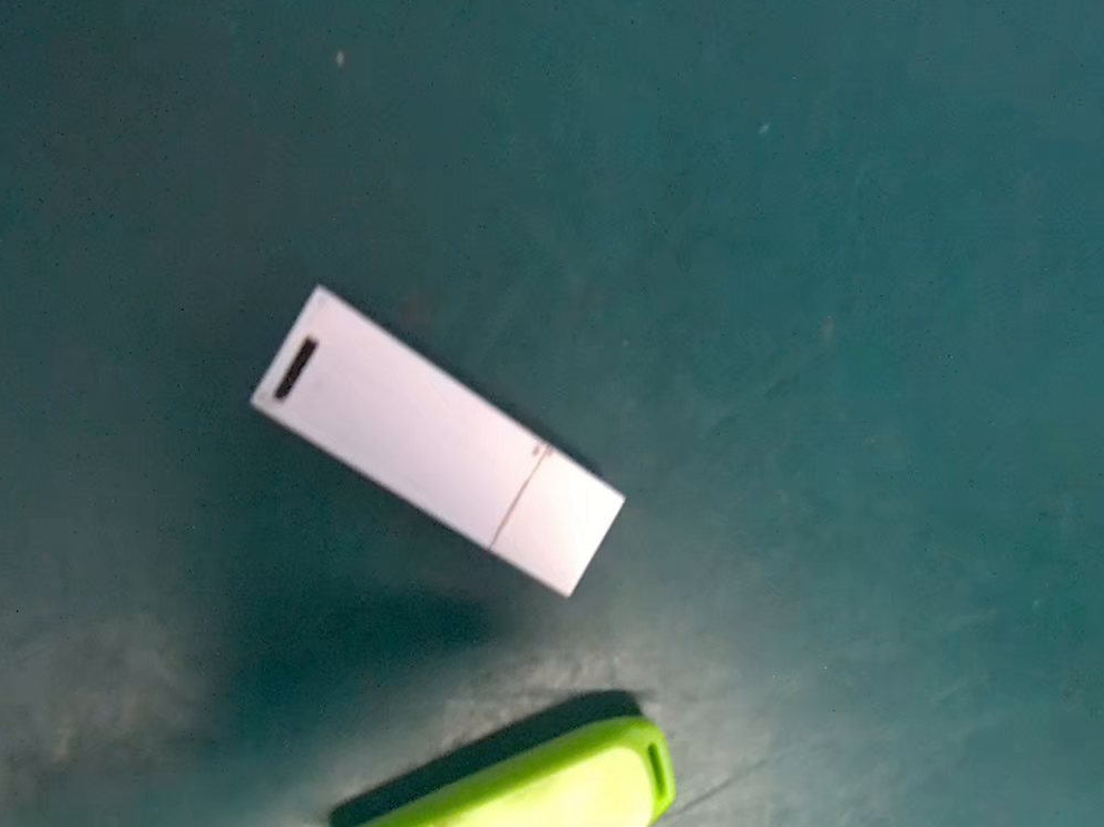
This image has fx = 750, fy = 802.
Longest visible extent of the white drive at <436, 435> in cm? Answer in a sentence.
End to end, the white drive at <436, 435> spans about 5.7 cm.
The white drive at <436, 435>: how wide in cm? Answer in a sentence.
The white drive at <436, 435> is roughly 1.8 cm across.
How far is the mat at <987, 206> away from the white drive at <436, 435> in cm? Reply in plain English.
Straight-line distance, the mat at <987, 206> to the white drive at <436, 435>: 10.9 cm.
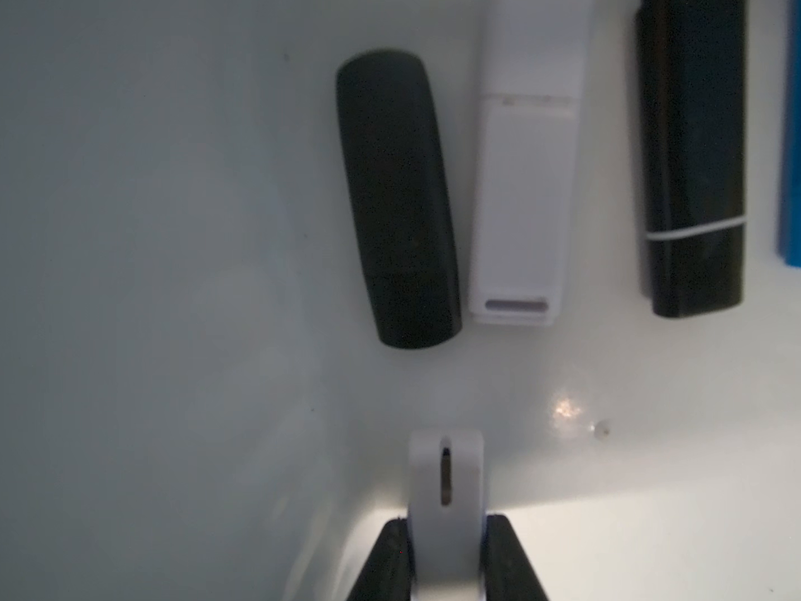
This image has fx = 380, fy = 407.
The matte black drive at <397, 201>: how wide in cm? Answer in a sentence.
The matte black drive at <397, 201> is roughly 1.9 cm across.
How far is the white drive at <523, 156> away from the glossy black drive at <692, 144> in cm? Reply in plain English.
Straight-line distance, the white drive at <523, 156> to the glossy black drive at <692, 144>: 3.2 cm.
